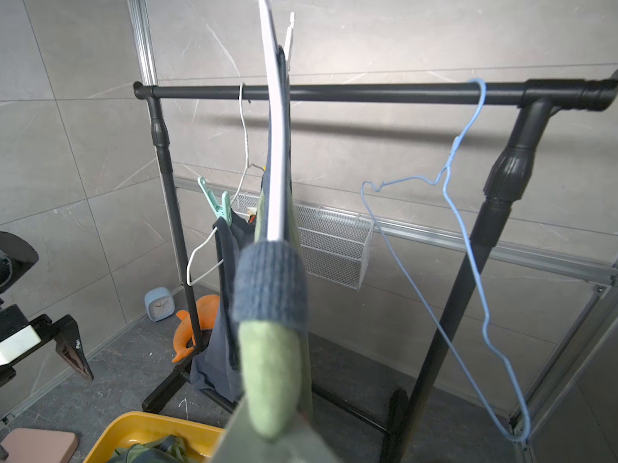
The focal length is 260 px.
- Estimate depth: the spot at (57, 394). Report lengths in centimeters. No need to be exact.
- around 62 cm
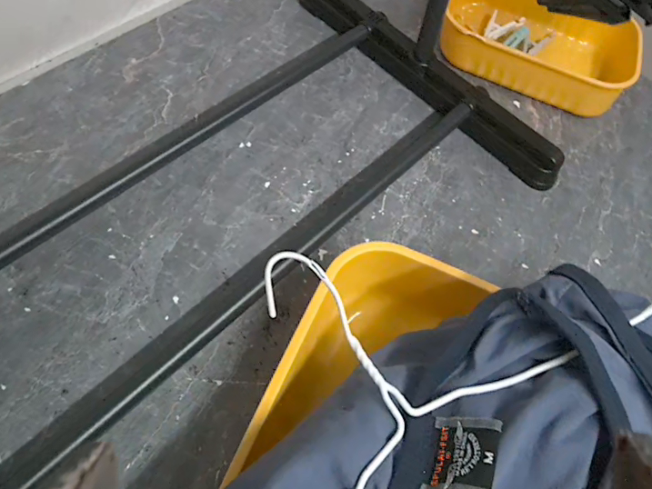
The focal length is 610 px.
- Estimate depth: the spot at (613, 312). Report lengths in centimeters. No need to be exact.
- around 38 cm
